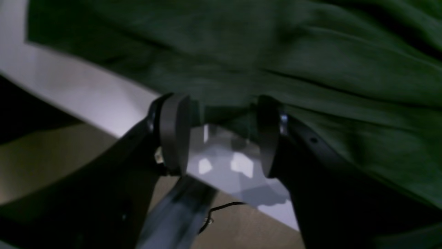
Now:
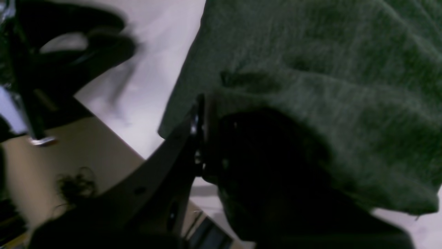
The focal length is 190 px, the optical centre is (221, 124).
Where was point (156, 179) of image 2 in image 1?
on the gripper
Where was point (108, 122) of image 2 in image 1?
[38, 81]
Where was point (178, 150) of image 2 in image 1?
on the gripper
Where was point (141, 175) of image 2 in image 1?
on the gripper
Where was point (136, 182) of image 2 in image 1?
on the gripper
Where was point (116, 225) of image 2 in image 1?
on the gripper
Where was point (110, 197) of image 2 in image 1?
on the gripper
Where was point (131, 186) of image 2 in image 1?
on the gripper
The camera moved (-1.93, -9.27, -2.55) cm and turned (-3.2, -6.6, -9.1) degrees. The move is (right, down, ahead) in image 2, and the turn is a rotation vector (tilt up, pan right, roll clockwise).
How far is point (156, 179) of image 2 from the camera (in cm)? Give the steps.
Same point in image 1: it moves with the camera, so can't triangulate
Depth by eye ≈ 6.1 cm
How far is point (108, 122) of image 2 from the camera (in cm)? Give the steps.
Same point in image 1: (38, 81)
Lens distortion: small
With the camera's turn undone = (38, 81) rotated by (3.2, 6.6, 9.1) degrees = (82, 50)
Disparity in y = 50 - 122 = -72 px
Pixels from centre = 50 - 124 = -74 px
Depth = (focal length × move down - pixels from centre × move ahead) / disparity = (190 × (-9.27) - (-74) × (-2.55)) / (-72) = (-1761.3 - 188.7) / (-72) = -1950 / (-72) = 27.1 cm
